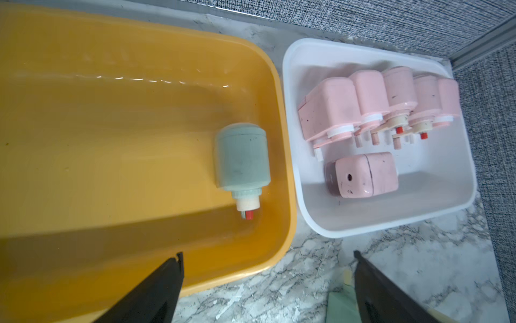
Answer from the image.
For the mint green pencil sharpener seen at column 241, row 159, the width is 5.7 cm.
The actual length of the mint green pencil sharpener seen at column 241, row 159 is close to 9.5 cm.
